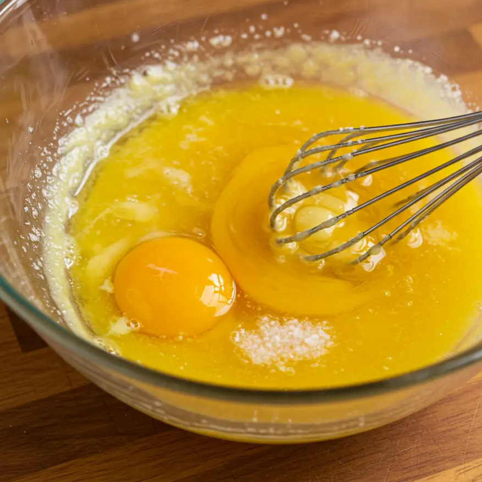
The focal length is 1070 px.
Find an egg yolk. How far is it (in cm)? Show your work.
Position in the image: (172, 287)
Edges: (113, 280), (234, 294)
Size in the image = sqrt((234 - 113)^2 + (294 - 280)^2) = 122 px
Real size ≈ 4.0 cm
Distance = focal length * real size / size in the image = 1070 * 4.0 / 122 = 35.1 cm
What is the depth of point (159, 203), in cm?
38.2
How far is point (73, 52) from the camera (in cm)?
39.4
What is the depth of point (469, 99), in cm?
41.0
